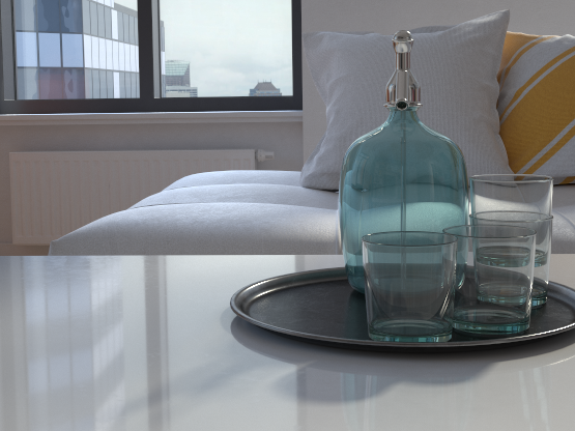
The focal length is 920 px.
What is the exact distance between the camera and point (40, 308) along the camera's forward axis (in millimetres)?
891

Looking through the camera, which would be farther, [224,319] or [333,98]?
[333,98]

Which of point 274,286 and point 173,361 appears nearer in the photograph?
point 173,361

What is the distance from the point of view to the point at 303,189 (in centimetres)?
216

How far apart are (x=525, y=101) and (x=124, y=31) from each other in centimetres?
213

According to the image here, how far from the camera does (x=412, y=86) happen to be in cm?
90

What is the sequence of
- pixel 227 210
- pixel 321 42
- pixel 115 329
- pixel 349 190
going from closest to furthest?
pixel 115 329 < pixel 349 190 < pixel 227 210 < pixel 321 42

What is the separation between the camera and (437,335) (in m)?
0.72

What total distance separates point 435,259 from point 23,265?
60 centimetres

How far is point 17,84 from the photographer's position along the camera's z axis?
152 inches

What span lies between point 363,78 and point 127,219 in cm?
80

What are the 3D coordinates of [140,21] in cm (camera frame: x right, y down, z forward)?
(-60, -79, 368)

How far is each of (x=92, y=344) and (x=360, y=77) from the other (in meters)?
1.57

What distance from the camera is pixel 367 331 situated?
0.78m

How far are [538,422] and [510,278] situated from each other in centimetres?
20

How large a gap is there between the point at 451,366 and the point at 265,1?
325cm

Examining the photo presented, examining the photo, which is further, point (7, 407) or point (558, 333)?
point (558, 333)

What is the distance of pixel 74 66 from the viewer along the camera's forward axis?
12.6ft

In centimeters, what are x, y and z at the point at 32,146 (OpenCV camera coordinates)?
(-100, -27, 358)

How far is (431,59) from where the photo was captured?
218 cm

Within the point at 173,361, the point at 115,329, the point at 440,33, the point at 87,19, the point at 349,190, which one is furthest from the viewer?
the point at 87,19

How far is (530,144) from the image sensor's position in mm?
2133

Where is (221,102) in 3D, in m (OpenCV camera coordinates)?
(-0.27, -0.46, 3.71)
